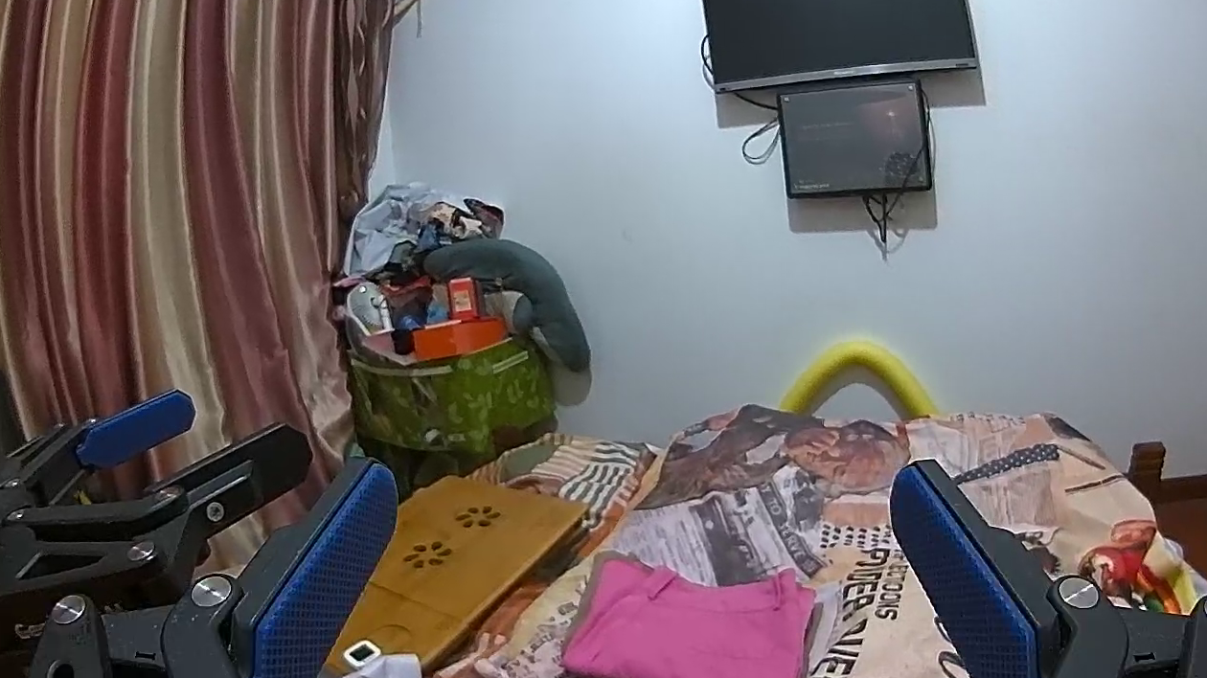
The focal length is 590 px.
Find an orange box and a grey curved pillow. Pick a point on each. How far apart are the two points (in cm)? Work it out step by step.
Orange box: at (443, 339), depth ~ 163.7 cm
Grey curved pillow: at (506, 261), depth ~ 181.3 cm
Gap across the image ~ 27.7 cm
Depth gap = 181.3 - 163.7 = 17.6 cm
Distance = sqrt(gap across the image**2 + depth gap**2) = sqrt(27.7**2 + 17.6**2) = 32.8 cm
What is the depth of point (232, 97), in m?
1.497
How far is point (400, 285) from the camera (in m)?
1.945
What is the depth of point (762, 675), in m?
0.462
